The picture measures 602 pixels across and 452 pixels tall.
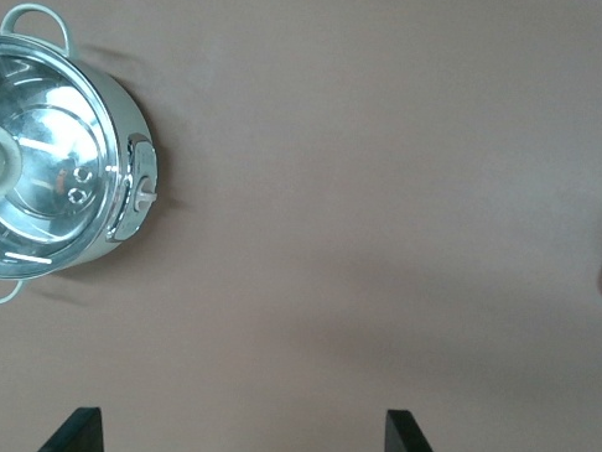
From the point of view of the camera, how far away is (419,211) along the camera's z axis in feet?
2.021

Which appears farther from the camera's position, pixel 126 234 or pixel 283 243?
pixel 283 243

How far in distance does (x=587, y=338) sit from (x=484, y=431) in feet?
0.597

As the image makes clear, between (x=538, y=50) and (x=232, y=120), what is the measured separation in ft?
1.240

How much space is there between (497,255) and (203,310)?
1.262 feet

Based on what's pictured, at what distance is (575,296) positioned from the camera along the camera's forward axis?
2.076 ft

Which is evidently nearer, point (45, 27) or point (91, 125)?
point (91, 125)

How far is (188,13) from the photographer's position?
1.917 ft

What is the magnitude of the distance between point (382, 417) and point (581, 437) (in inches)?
10.71

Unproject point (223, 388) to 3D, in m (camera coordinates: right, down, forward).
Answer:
(-0.105, 0.219, 0.632)

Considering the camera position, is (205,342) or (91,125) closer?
(91,125)

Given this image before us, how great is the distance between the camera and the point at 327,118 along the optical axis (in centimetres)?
60.1

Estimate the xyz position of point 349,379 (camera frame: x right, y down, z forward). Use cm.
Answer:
(6.5, 20.6, 63.5)

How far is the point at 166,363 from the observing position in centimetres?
62.6

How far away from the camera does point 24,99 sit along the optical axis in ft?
1.725

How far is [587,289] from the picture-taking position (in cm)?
63.2

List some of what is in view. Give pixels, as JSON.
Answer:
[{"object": "glass lid", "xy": [4, 155]}]

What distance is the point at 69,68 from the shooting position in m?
0.456
